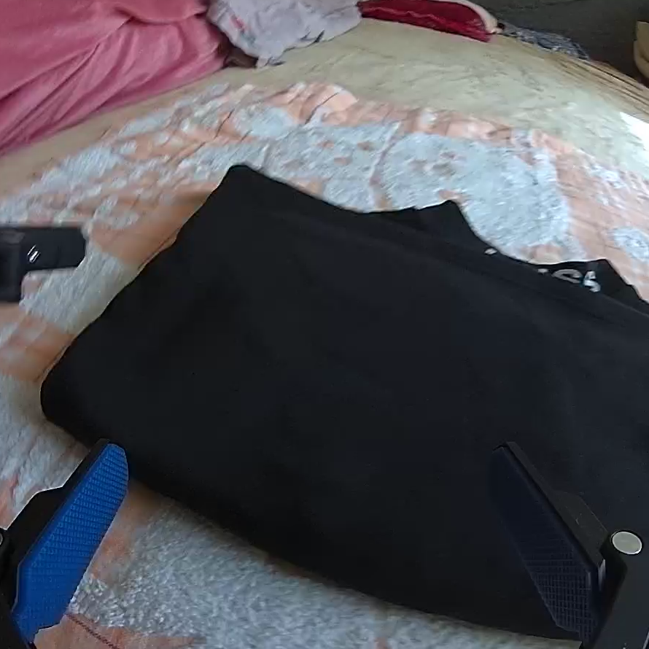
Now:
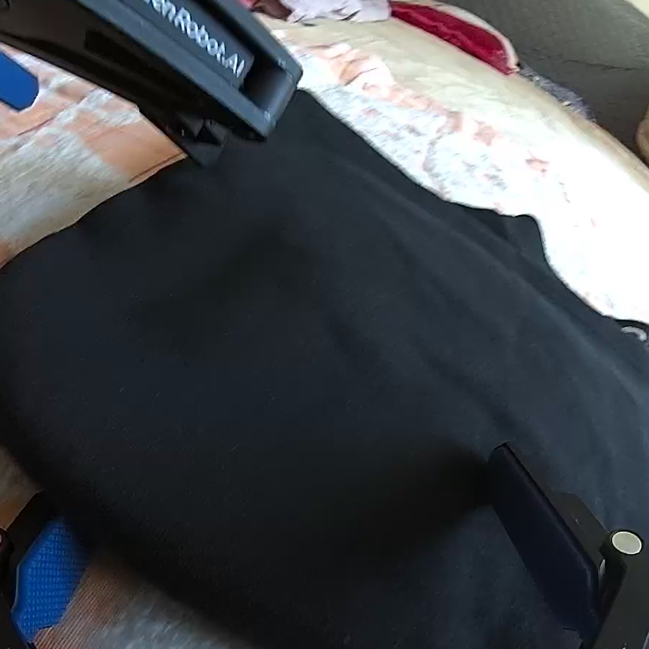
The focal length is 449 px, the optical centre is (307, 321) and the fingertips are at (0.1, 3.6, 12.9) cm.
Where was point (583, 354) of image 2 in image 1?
[498, 307]
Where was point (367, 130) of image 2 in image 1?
[320, 166]
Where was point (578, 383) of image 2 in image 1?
[491, 332]
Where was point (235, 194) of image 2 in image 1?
[190, 268]
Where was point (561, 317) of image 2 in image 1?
[478, 281]
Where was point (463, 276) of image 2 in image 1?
[363, 275]
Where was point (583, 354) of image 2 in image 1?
[499, 307]
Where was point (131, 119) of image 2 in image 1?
[131, 220]
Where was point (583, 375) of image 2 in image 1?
[496, 325]
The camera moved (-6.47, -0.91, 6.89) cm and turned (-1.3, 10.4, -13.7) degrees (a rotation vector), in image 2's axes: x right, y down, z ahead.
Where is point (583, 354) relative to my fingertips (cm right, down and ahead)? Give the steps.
Same point in image 1: (498, 307)
Lens distortion: too large to triangulate
Estimated depth ≈ 15.2 cm
Right of the camera ≈ 10.8 cm
Down from the camera ≈ 1.3 cm
From the fingertips = (right, down, depth) - fingertips = (10.8, 1.3, 15.2) - (0.1, 3.6, 12.9) = (10.7, -2.3, 2.3) cm
Between the fingers? no
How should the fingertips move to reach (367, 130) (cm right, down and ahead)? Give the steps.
Same point in image 1: (320, 166)
Lens distortion: large, but it mostly cancels out here
Without the rotation = (320, 166) rotated by (1.3, -10.4, 13.7) degrees = (277, 152)
Parallax in x = 277 - 367 = -90 px
Pixels from centre = 277 - 307 = -30 px
Depth = (focal length × move right - pixels from centre × move ahead) / parallax = (449 × (-6.47) - (-30) × 6.89) / (-90) = (-2905.03 - (-206.7)) / (-90) = -2698.33 / (-90) = 30.0 cm
Right of the camera ≈ 4.3 cm
Down from the camera ≈ -13.7 cm
From the fingertips = (right, down, depth) - fingertips = (4.3, -13.7, 30.0) - (0.1, 3.6, 12.9) = (4.2, -17.3, 17.1) cm
Between the fingers? no
